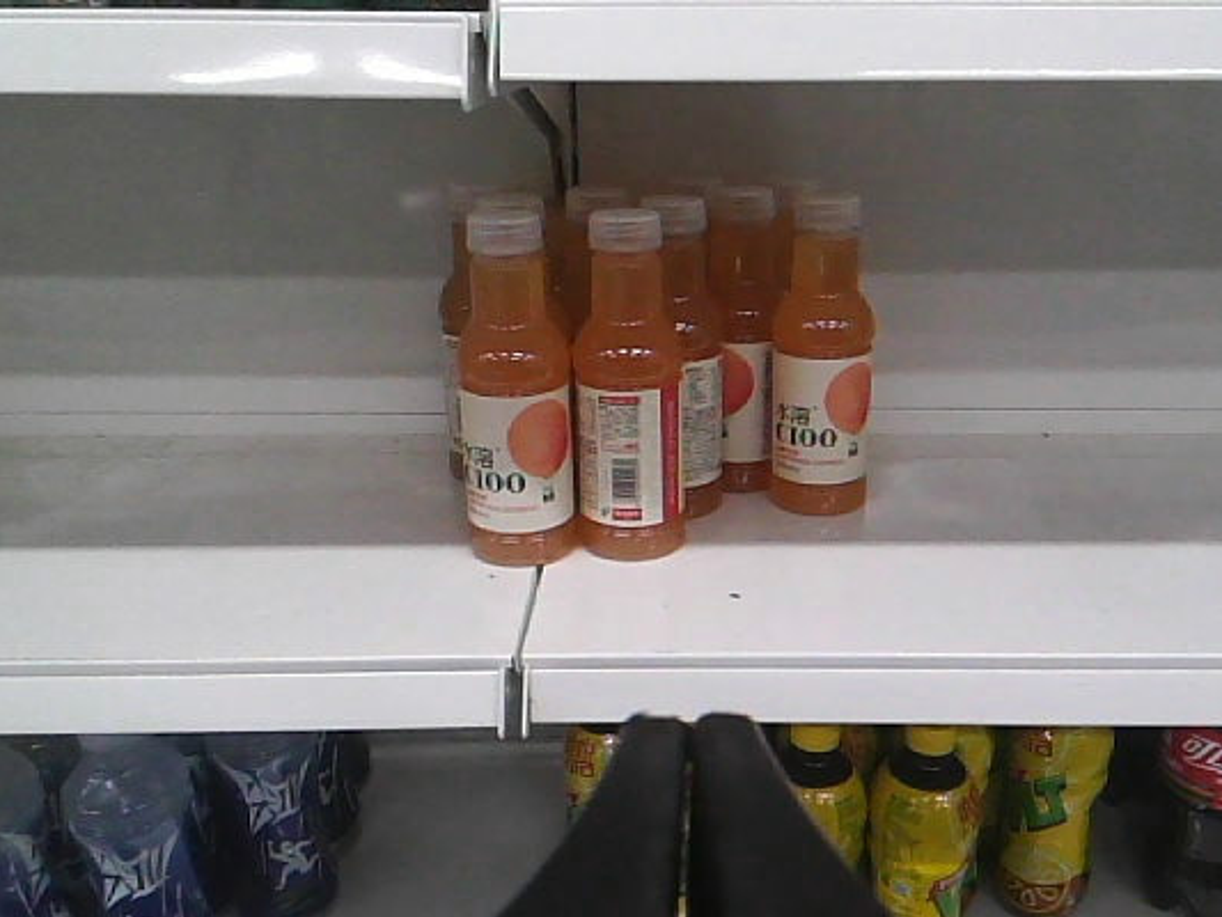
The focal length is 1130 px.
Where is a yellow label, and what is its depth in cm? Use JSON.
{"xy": [1055, 766], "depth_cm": 75.0}
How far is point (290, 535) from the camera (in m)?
0.701
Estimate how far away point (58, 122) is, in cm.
78.7
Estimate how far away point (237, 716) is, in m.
0.562
